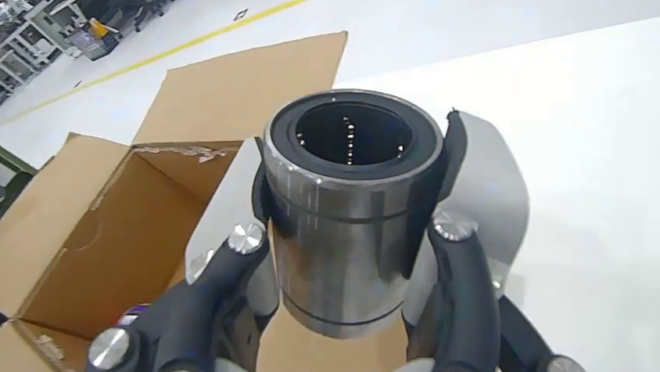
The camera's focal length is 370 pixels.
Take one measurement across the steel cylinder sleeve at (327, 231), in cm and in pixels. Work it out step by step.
Physical size ≈ 8.0 cm
Edge pixels: (294, 316), (382, 93)
Apparent size = √((382 − 294)² + (316 − 93)²) = 240 px
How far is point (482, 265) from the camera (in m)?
0.07
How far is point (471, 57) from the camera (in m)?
0.51
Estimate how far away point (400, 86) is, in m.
0.55
